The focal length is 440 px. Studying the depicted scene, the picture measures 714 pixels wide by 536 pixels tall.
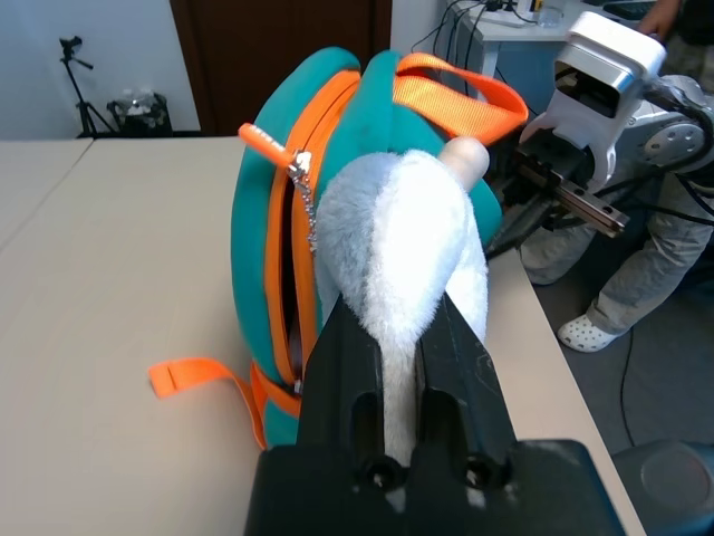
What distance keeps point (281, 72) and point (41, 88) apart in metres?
1.12

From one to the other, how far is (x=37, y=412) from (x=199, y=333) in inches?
5.46

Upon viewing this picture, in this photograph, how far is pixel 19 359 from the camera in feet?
1.28

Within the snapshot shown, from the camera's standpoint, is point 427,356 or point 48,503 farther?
point 48,503

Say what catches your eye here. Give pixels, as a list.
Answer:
- zipper (299,190)

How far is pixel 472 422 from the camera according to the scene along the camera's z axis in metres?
0.07

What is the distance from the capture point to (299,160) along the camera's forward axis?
8.02 inches

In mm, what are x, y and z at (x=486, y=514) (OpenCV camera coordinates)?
(18, 34, 60)

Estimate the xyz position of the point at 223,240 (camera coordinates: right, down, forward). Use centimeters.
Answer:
(-15.9, -3.5, 52.4)

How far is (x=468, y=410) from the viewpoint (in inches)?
3.04

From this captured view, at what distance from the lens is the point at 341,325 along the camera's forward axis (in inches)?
3.85

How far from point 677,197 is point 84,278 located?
1.27 m

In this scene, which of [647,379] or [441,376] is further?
[647,379]

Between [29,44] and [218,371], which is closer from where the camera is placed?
[218,371]

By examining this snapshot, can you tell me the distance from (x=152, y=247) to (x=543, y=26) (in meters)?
1.41

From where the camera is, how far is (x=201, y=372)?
1.259 ft

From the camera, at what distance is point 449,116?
23.6cm

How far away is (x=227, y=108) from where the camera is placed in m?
2.29
